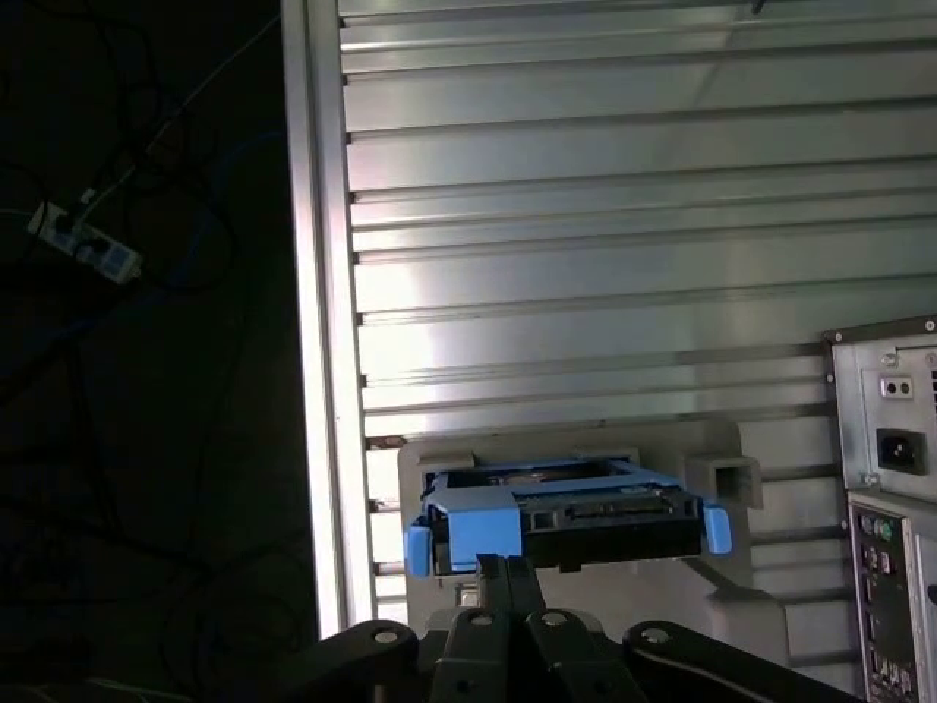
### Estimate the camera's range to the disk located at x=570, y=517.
21.5 cm from the camera.

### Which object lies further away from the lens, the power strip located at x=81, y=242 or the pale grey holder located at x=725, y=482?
The power strip, I'd say.

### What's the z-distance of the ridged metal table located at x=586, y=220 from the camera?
Approximately 37.8 cm.

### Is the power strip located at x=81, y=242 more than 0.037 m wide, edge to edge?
Yes.

